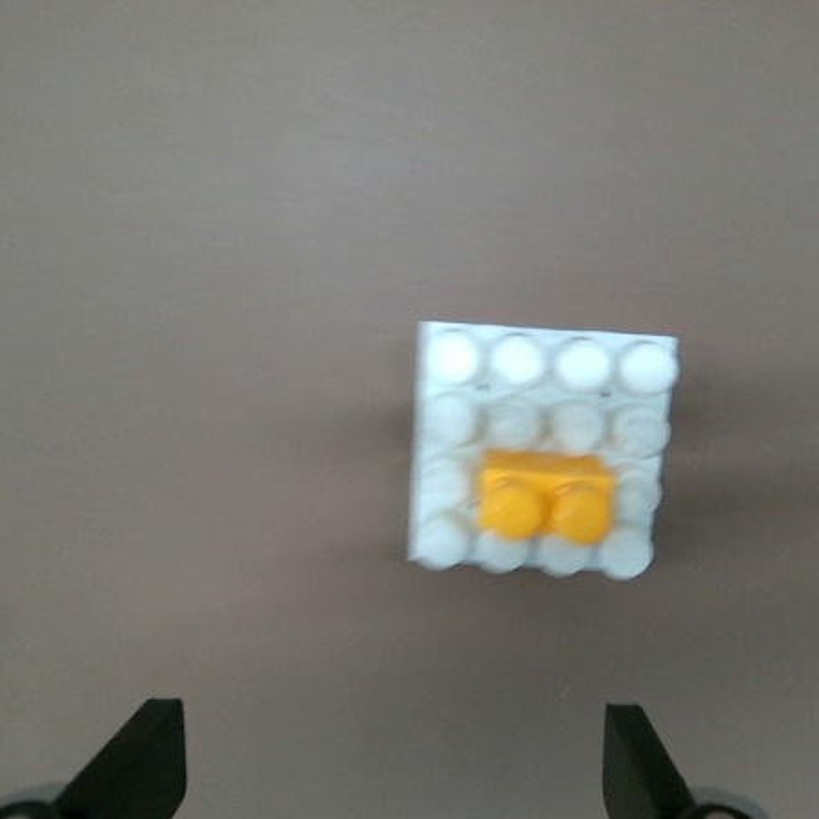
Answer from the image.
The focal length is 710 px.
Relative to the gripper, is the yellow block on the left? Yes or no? No
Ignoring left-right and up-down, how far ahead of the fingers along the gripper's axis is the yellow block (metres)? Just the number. 0.167
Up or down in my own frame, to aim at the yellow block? up
